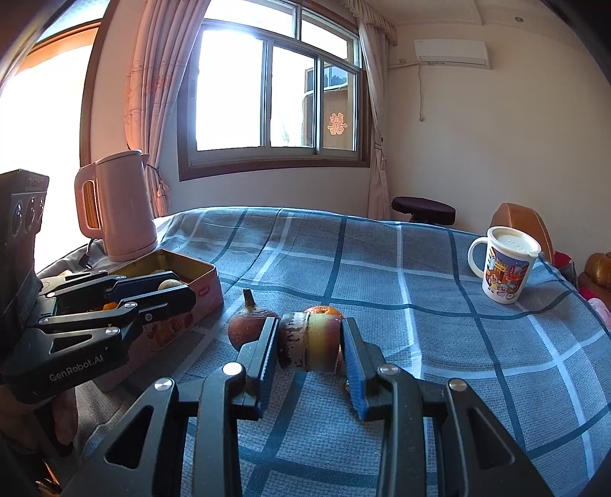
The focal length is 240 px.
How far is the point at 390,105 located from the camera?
79.46 inches

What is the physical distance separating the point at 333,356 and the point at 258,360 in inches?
1.57

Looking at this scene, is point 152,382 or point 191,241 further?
point 191,241

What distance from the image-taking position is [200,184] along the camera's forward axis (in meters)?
1.130

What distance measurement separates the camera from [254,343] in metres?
0.095

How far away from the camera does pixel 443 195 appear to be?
202.0 centimetres

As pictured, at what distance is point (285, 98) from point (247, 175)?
70.7 cm

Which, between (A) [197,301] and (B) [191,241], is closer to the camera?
(A) [197,301]

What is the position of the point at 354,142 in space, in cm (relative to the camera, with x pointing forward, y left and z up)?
(205.7, -45.9, 118.6)

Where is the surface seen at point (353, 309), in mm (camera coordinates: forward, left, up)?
(275, -55, -55)

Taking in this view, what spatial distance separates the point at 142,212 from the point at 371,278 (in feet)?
1.553

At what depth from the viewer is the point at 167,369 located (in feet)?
0.579

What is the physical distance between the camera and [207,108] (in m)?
1.057

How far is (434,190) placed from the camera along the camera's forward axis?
6.792 ft

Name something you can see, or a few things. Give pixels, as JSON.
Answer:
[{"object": "dark band", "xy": [286, 408]}]

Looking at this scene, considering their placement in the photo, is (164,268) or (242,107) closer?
(164,268)

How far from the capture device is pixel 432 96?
168.0 centimetres

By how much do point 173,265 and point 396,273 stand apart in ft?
1.155
